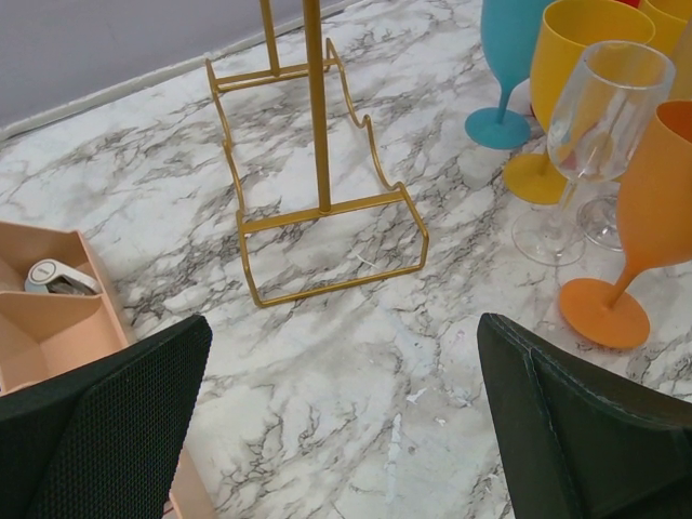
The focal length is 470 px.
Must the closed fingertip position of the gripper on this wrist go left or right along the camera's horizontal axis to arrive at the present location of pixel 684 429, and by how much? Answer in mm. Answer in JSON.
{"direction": "right", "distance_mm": 42}

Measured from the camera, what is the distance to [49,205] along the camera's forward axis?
0.500 metres

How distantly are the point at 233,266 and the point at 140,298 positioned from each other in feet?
0.280

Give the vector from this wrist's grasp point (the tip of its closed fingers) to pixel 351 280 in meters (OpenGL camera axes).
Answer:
(0.007, 0.002, -0.268)

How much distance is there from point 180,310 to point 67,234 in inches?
4.69

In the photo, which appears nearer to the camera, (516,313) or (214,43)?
(516,313)

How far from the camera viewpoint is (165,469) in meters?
0.116

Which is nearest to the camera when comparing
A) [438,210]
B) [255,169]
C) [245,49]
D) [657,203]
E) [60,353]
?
[657,203]

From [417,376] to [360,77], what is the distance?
415 millimetres

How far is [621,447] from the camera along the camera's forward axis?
0.218 feet

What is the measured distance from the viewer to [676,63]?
1.025 ft

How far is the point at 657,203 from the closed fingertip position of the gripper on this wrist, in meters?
0.231

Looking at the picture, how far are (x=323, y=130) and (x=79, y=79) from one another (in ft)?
1.438

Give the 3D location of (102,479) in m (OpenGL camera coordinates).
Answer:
(-0.046, -0.041, -0.089)

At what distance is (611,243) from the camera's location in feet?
1.409

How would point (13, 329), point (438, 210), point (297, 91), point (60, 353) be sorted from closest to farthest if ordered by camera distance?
point (13, 329) < point (60, 353) < point (438, 210) < point (297, 91)

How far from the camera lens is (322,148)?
0.355 metres

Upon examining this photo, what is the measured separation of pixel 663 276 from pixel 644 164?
0.605 feet

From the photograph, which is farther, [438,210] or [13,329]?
[438,210]

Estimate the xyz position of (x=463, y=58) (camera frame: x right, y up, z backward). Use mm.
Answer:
(159, 271, -627)

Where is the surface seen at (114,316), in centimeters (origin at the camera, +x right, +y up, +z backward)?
(-17.8, -4.4, -36.4)

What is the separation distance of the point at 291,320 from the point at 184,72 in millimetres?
424

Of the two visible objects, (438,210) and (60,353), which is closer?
(60,353)

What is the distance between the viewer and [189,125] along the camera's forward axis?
1.867 ft

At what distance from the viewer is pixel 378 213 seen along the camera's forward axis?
1.535 feet

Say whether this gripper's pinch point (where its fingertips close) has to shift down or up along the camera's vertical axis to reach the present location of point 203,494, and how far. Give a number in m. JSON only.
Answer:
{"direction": "down", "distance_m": 0.135}

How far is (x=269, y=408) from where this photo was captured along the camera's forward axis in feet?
1.169
